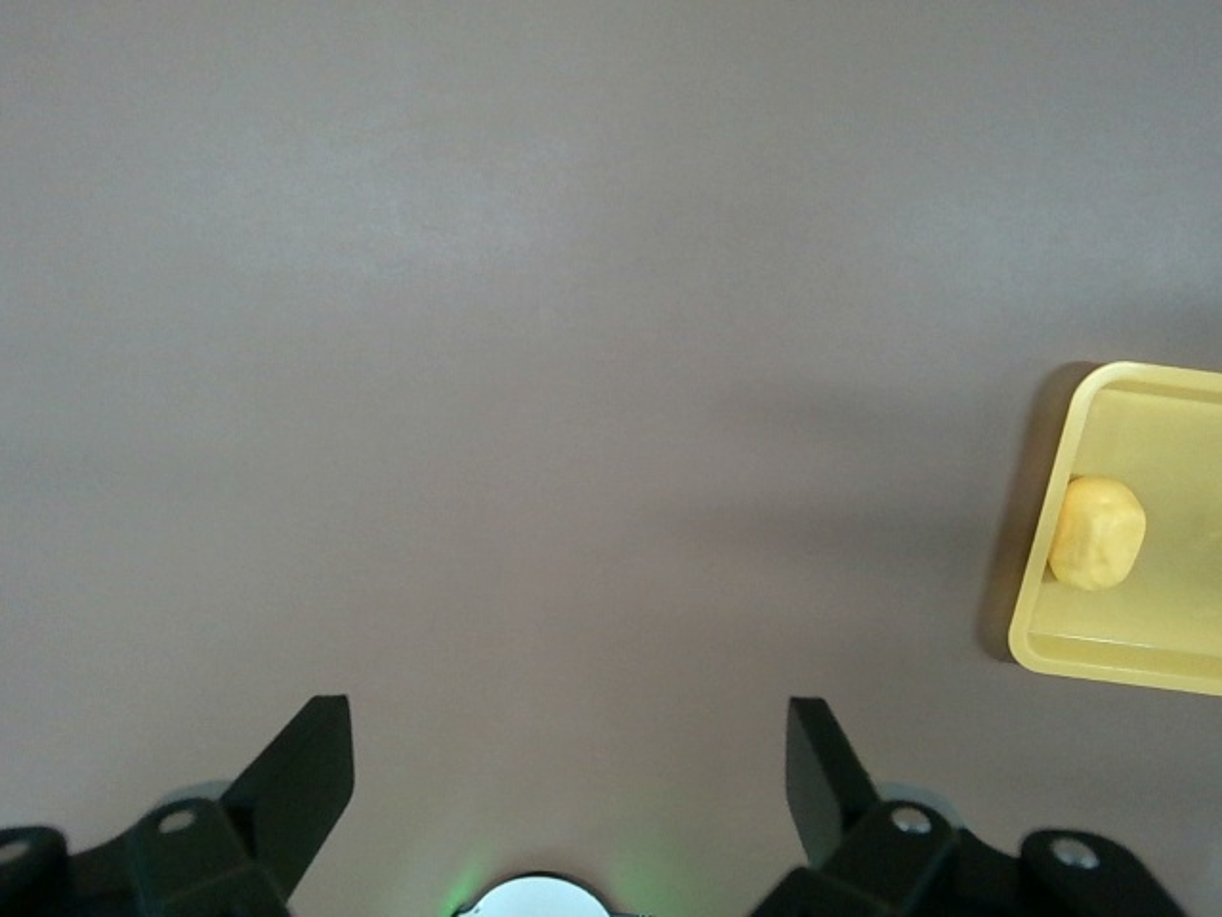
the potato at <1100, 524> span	9.0 centimeters
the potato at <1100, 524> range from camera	57.9 centimeters
